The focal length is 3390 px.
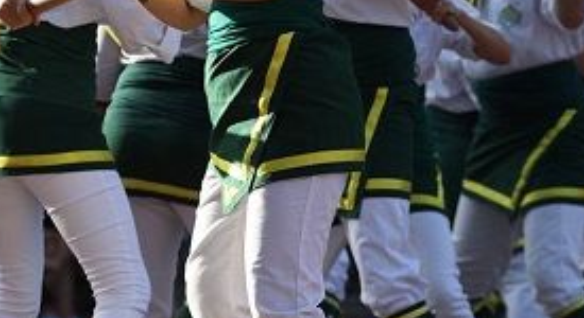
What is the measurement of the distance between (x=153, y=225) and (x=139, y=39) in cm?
130

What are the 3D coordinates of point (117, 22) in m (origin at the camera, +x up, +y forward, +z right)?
(0.37, 9.21, -0.47)

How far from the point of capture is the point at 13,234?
30.7 feet

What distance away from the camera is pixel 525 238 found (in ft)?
39.2

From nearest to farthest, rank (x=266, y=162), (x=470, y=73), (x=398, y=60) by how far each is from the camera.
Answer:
(x=266, y=162) → (x=398, y=60) → (x=470, y=73)

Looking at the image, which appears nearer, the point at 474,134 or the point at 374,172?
the point at 374,172

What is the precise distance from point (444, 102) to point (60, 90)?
140 inches

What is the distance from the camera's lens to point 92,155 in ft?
30.3

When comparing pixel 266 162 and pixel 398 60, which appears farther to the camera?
pixel 398 60

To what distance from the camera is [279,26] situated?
864 cm

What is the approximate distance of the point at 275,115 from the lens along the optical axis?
28.2 ft

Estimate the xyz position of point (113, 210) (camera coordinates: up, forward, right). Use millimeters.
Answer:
(-141, 9236, -485)

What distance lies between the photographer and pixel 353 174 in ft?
29.3

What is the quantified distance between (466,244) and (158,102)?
1.84 meters

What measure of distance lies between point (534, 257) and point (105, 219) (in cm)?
295

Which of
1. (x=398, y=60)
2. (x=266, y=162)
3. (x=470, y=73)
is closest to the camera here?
(x=266, y=162)

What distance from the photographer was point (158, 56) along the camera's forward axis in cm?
943

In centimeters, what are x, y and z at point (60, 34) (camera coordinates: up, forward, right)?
(34, 926, -63)

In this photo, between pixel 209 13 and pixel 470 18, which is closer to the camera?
pixel 209 13

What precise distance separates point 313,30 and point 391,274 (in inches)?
58.5

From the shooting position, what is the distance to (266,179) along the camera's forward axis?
8590mm

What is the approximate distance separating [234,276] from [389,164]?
4.51ft

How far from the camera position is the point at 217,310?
346 inches
